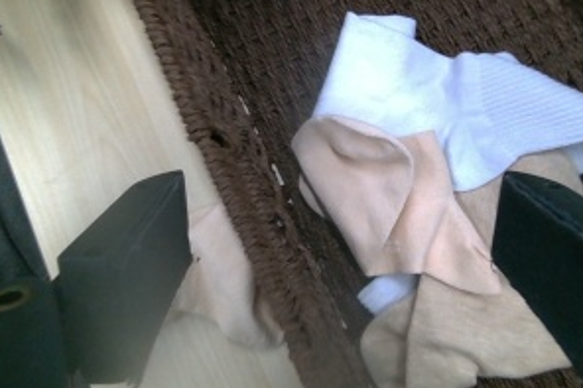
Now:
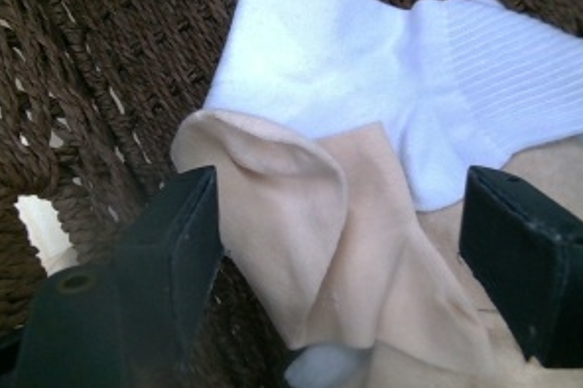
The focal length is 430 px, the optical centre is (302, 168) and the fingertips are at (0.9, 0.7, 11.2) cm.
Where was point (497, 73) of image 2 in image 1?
[511, 104]
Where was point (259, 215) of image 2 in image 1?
[349, 186]
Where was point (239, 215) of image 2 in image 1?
[337, 185]
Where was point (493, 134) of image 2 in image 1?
[506, 144]
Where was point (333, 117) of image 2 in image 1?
[401, 125]
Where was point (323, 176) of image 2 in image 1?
[399, 161]
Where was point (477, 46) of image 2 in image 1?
[498, 86]
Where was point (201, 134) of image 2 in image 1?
[317, 131]
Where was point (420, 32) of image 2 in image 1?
[461, 74]
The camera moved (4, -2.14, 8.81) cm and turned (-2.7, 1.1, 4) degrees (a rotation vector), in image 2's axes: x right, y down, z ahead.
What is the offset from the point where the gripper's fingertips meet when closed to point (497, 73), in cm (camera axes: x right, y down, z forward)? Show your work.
Match in image 1: (511, 104)
Lens distortion: small
Corrected for the turn = (511, 104) rotated by (2.7, -1.1, -4) degrees = (497, 70)
Disparity in y = 70 − 73 = -3 px, too small to triangulate
Estimated depth ≈ 16.6 cm
Right of the camera = (x − centre x) × depth ÷ focal length = (497 − 302) × 16.6 ÷ 430 = 7.5 cm
Down from the camera = (y − centre y) × depth ÷ focal length = (73 − 168) × 16.6 ÷ 430 = -3.7 cm
From the fingertips = (right, down, depth) − fingertips = (7.5, -3.7, 16.6) − (0.9, 0.7, 11.2) = (6.6, -4.4, 5.4) cm
Between the fingers? no
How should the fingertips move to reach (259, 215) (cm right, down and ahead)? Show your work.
Match in image 1: (349, 186)
Lens distortion: small
Corrected for the turn = (349, 186) rotated by (2.7, -1.1, -4) degrees = (341, 163)
Disparity in x = 341 − 259 = 82 px
Pixels from centre = 341 − 302 = 39 px
Depth = (focal length × move right − pixels from centre × move ahead) ÷ disparity = (430 × 4 − 39 × 8.81) ÷ 82 = (1720 − 343.59) ÷ 82 = 1376.41 ÷ 82 = 16.8 cm
Right of the camera = (x − centre x) × depth ÷ focal length = (259 − 302) × 16.8 ÷ 430 = -1.7 cm
Down from the camera = (y − centre y) × depth ÷ focal length = (215 − 168) × 16.8 ÷ 430 = 1.8 cm
From the fingertips = (right, down, depth) − fingertips = (-1.7, 1.8, 16.8) − (0.9, 0.7, 11.2) = (-2.6, 1.1, 5.6) cm
Between the fingers? no
